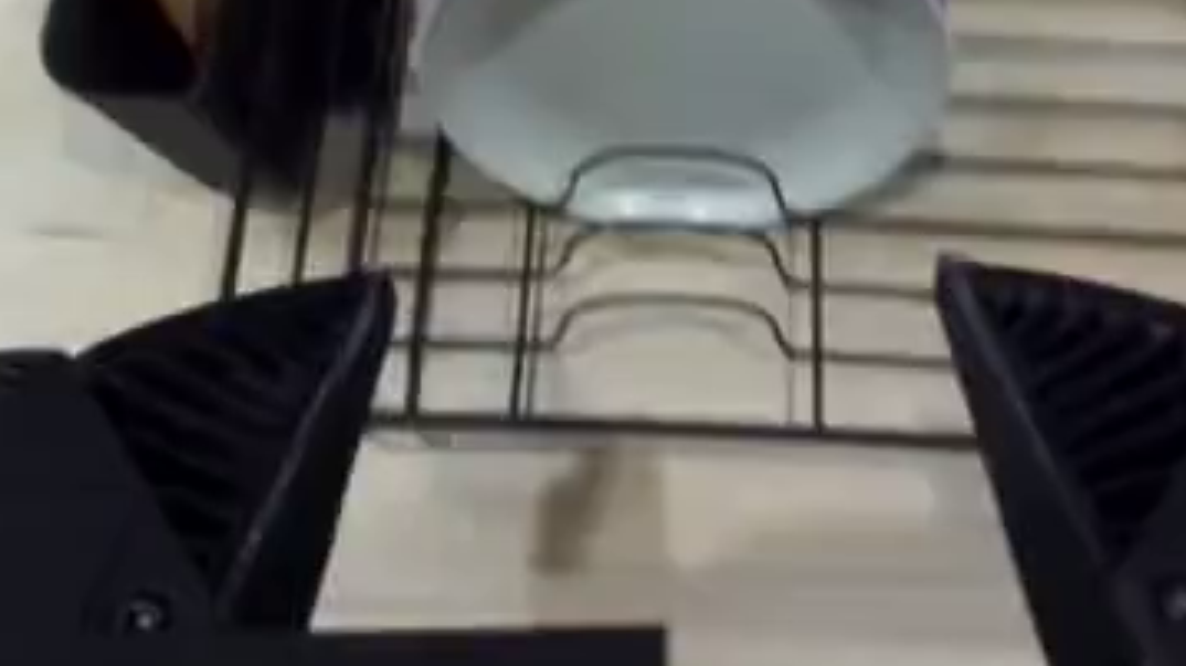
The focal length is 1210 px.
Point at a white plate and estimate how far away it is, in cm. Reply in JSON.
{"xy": [680, 24], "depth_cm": 40.4}
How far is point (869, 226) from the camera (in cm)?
47.7
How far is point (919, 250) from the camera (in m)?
0.47
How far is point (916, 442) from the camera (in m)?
0.43
